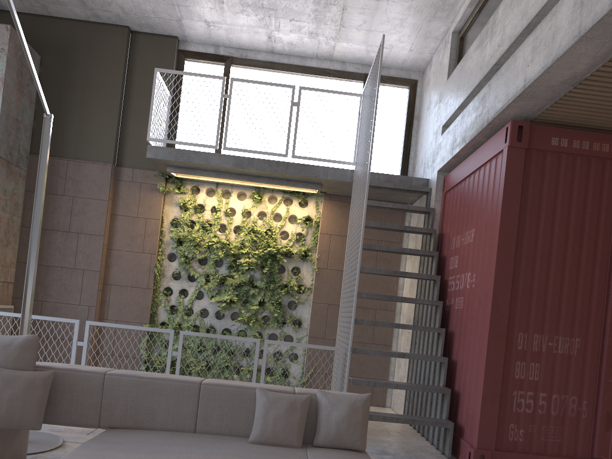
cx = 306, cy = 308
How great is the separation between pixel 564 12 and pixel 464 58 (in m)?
2.40

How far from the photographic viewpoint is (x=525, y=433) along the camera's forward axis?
4.59 meters

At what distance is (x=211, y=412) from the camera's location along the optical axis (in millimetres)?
3415

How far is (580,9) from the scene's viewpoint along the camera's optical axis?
3.38 m

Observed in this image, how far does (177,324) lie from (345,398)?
4.77 metres

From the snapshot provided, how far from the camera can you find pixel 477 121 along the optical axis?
17.0ft

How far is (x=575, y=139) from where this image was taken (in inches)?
182

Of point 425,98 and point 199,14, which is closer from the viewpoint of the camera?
point 199,14

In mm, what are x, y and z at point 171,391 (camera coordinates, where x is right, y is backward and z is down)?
(-876, -3407, 541)

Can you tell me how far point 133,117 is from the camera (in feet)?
24.8

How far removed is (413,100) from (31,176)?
18.5 feet

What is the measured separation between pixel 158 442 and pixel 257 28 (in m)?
6.14

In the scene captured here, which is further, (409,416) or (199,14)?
(199,14)

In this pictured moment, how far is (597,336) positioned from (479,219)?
4.95ft

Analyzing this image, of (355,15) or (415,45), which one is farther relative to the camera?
(415,45)

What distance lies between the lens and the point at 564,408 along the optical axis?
4.62 metres

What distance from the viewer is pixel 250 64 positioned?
777 cm

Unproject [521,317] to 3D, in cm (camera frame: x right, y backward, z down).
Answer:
(189, -460, 8)

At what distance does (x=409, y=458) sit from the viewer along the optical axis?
4.80 m

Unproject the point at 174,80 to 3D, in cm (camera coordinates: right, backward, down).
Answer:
(-193, -769, -334)

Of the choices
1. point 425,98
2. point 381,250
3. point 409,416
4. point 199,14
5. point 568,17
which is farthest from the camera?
point 425,98

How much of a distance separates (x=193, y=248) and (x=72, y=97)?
269 centimetres

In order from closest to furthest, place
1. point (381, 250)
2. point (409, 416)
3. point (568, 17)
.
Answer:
point (568, 17), point (409, 416), point (381, 250)
